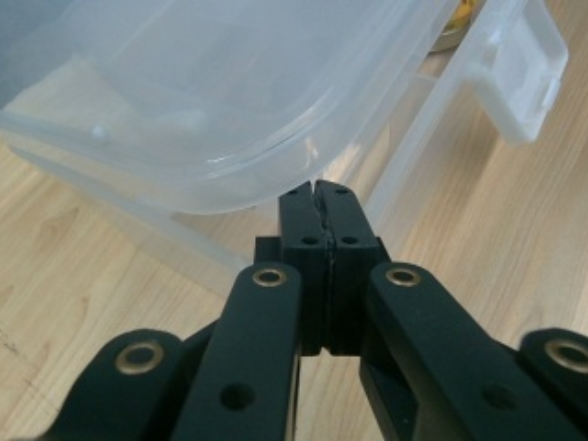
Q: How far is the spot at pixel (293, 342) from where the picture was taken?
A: 6.1 centimetres
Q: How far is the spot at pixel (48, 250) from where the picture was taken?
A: 27.4 centimetres
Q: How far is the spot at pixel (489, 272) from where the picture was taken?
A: 21.2 centimetres
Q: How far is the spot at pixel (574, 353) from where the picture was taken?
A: 6.2 centimetres
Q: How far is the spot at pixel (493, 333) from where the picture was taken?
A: 19.6 centimetres
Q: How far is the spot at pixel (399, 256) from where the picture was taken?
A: 22.6 centimetres
